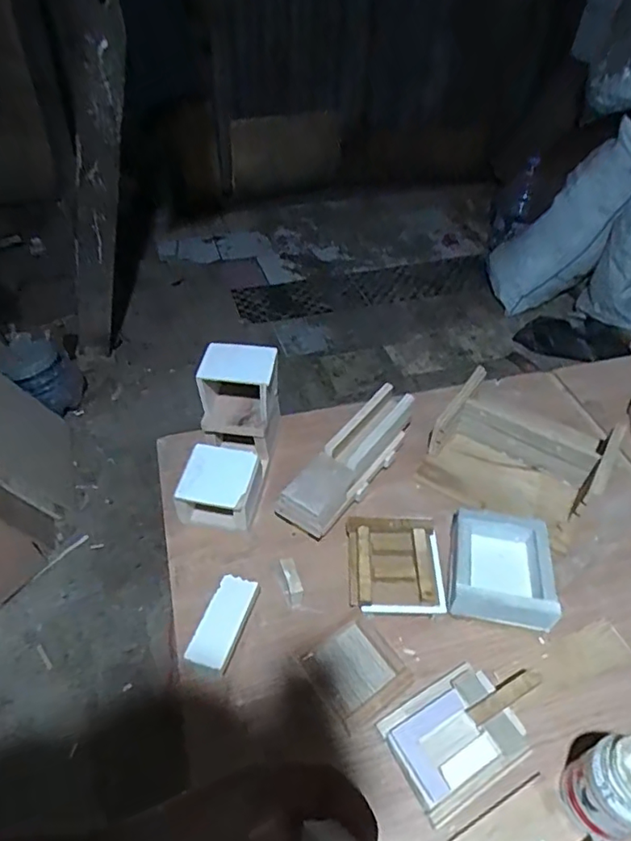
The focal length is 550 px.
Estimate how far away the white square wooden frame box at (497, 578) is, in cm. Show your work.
Endpoints: (506, 515), (506, 625)
True span ~ 15.5 cm
Apparent span = 625 - 515 = 110 px
Depth = focal length * true span / apparent span = 550 * 15.5 / 110 = 77.5 cm
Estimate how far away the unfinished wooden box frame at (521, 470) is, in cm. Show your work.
Endpoints: (447, 405), (603, 491)
True span ~ 29.7 cm
Apparent span = sqrt((603 - 447)**2 + (491 - 405)**2) = 178 px
Depth = focal length * true span / apparent span = 550 * 29.7 / 178 = 91.8 cm
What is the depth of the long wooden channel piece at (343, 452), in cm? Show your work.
Endpoints: (413, 396), (293, 525)
True span ~ 28.7 cm
Apparent span = sqrt((413 - 293)**2 + (525 - 396)**2) = 176 px
Depth = focal length * true span / apparent span = 550 * 28.7 / 176 = 89.7 cm
